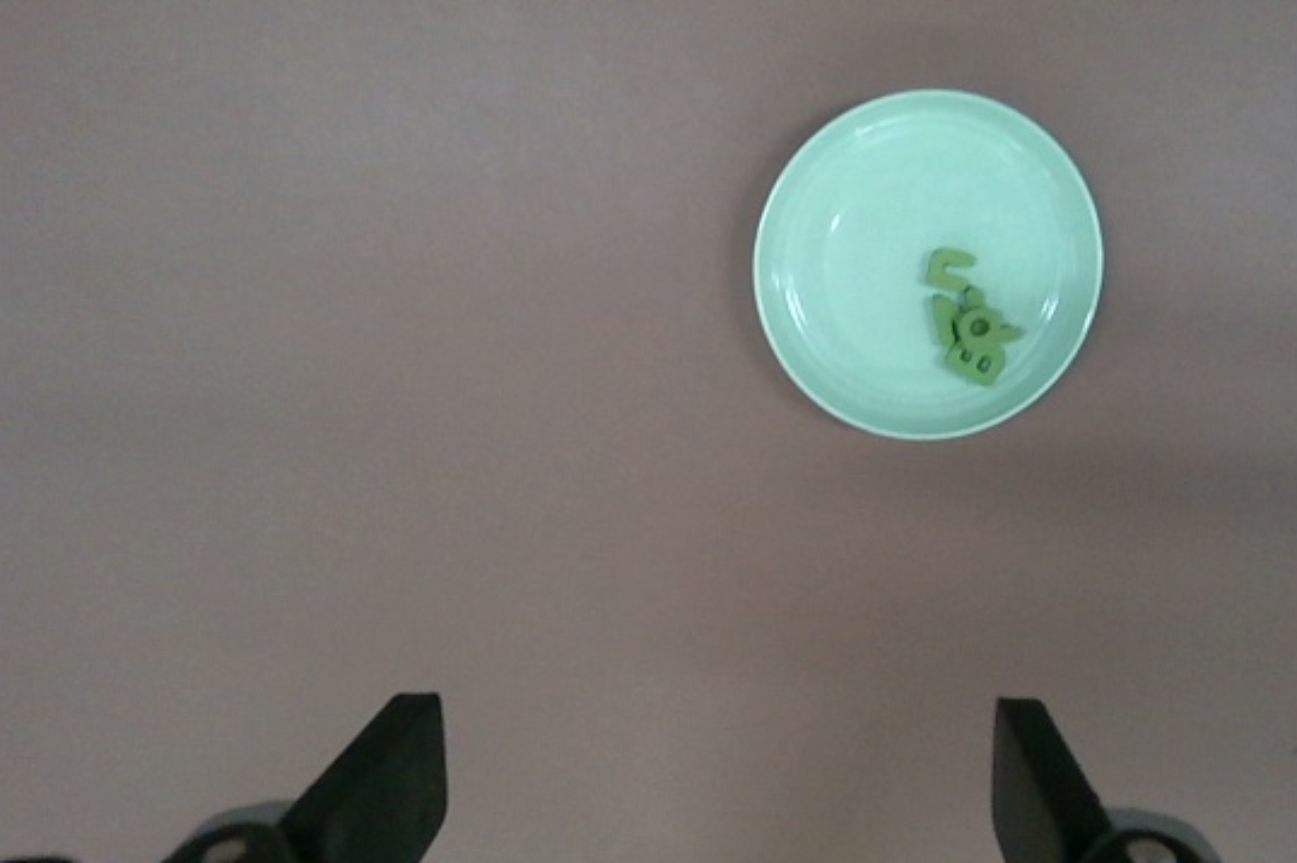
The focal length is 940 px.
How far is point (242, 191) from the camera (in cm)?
56.2
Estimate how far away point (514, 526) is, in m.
0.602
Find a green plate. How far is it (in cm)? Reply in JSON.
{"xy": [917, 172], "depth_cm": 54.5}
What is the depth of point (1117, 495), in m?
0.588
